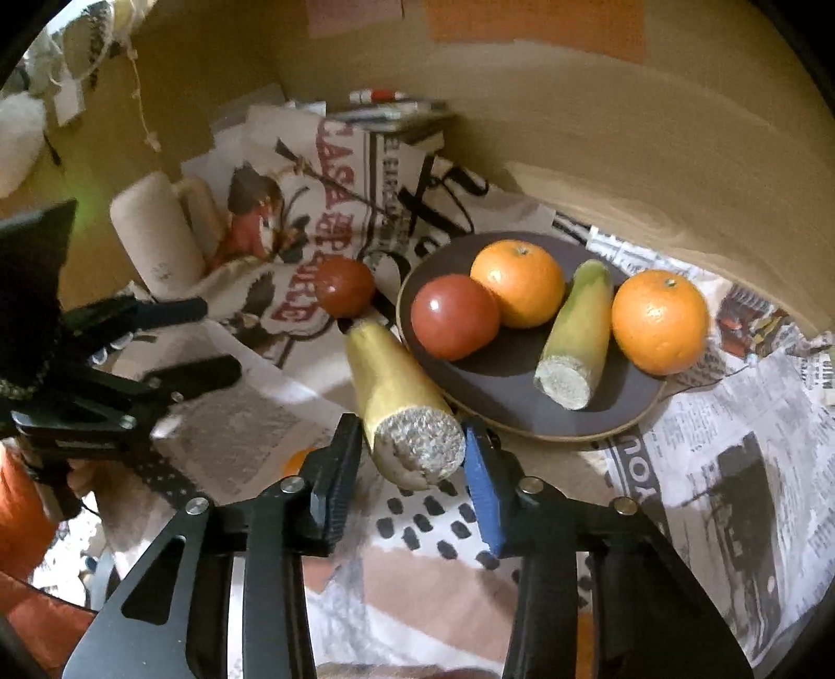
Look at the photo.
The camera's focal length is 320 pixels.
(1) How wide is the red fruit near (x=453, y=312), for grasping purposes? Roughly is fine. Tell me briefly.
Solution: Around 5 centimeters across.
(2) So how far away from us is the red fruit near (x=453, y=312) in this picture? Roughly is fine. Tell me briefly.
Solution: Its depth is about 16 centimeters.
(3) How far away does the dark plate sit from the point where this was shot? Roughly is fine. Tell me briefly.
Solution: Somewhere near 18 centimeters.
